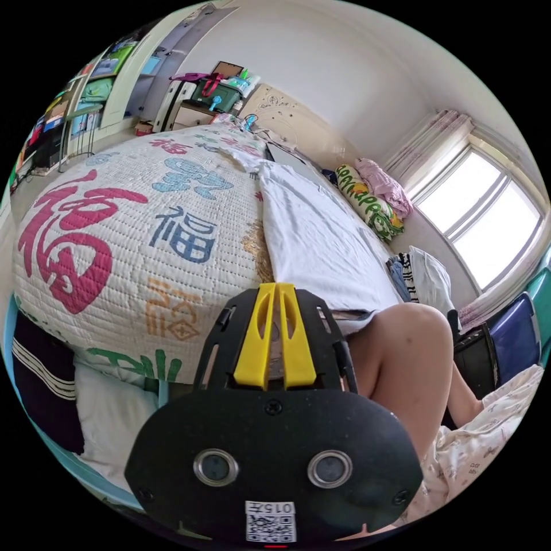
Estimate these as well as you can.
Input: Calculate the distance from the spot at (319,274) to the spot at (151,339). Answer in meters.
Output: 0.402 metres
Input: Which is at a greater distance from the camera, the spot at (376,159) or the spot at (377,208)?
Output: the spot at (376,159)
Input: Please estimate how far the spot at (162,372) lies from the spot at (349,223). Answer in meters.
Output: 1.154 metres
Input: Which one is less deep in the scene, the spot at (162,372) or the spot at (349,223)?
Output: the spot at (162,372)
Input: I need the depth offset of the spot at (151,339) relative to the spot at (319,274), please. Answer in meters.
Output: -0.201 metres
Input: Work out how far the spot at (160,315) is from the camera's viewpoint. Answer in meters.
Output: 0.207 metres
